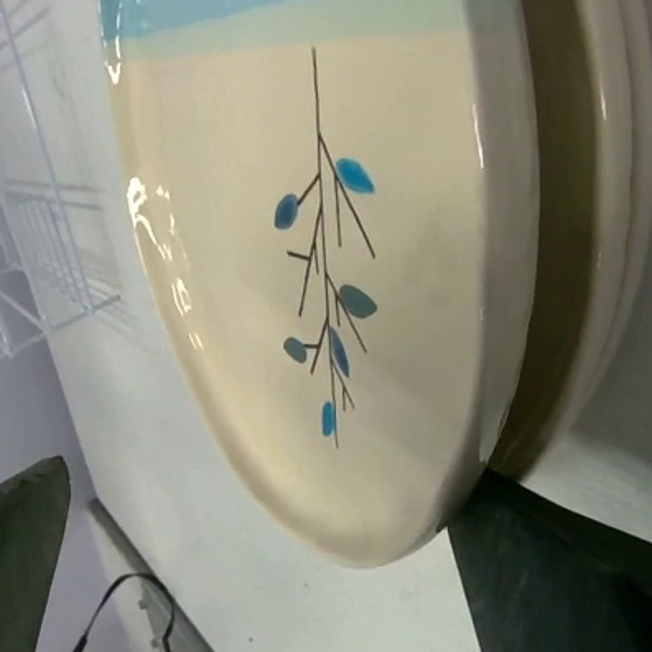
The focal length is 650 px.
Which way should the end effector shift to line up with the plate located at (x=328, y=150), left or right?
=> I'm going with right.
If you want to line up with the branch motif located at (x=346, y=302), is it a left or a right move?
=> Should be right.
how much further forward from the jaw tips to the plate located at (x=328, y=150)
In centimetres, please.
=> 4.4 centimeters from the fingertips.
Along the tool's pointing axis, how far past the tip is the branch motif located at (x=346, y=302), in centimetres?
=> Roughly 2.7 centimeters ahead of the tips.
